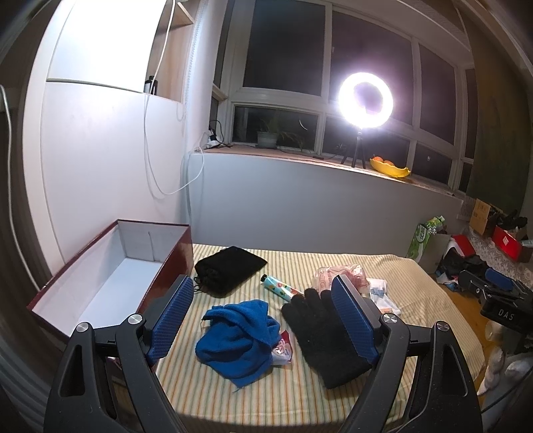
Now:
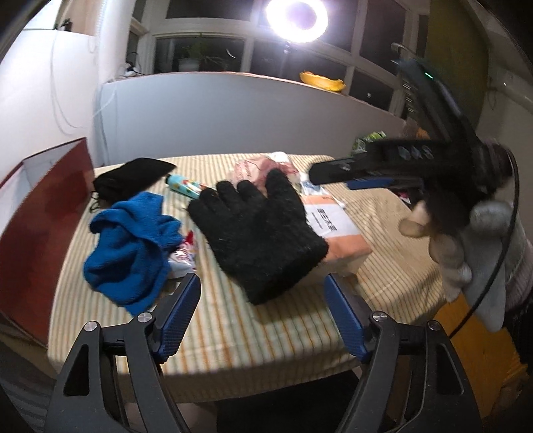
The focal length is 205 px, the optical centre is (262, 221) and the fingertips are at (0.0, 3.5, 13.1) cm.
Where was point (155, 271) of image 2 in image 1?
[262, 361]
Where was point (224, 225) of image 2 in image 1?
[311, 330]
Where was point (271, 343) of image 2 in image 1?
[331, 412]
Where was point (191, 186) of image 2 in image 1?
[284, 289]
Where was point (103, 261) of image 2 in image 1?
[220, 348]
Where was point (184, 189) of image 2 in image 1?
[278, 291]
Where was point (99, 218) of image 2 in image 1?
[217, 315]
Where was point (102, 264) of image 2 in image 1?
[218, 350]
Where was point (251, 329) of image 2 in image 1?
[320, 403]
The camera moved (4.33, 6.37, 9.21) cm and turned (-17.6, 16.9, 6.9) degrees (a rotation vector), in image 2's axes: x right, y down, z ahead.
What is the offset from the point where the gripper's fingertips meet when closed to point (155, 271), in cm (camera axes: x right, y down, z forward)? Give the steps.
Same point in image 1: (262, 361)
Lens distortion: too large to triangulate
Depth by eye ≈ 16.3 cm
Right of the camera ≈ -9.6 cm
Down from the camera ≈ 4.5 cm
Offset = (right, down, depth) − fingertips = (-9.6, 4.5, 16.3) − (0.0, 3.5, 13.1) = (-9.6, 1.0, 3.2) cm
Is that point where the fingertips would close? no
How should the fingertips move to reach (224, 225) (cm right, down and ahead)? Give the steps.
Same point in image 1: (311, 330)
Lens distortion: too large to triangulate
Depth by eye ≈ 23.4 cm
Right of the camera = (x − centre x) × depth ÷ focal length = (224 − 262) × 23.4 ÷ 205 = -4.3 cm
Down from the camera = (y − centre y) × depth ÷ focal length = (225 − 221) × 23.4 ÷ 205 = 0.5 cm
Offset = (right, down, depth) − fingertips = (-4.3, 0.5, 23.4) − (0.0, 3.5, 13.1) = (-4.3, -3.0, 10.3) cm
Is that point where the fingertips would close? no
